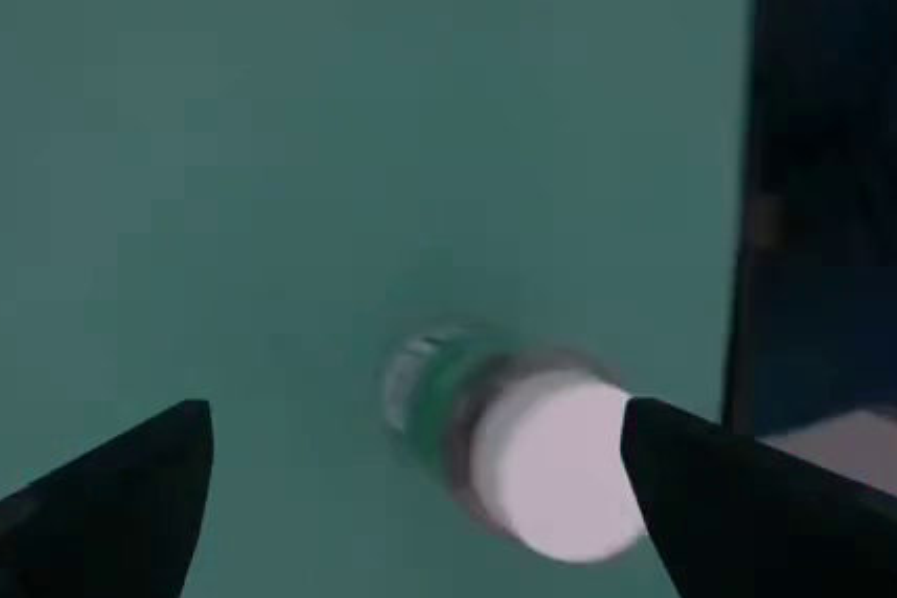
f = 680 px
Relative to the jaws and in their own frame, the white cap at column 550, row 475 is 41 mm to the right, 46 mm down and 58 mm forward.
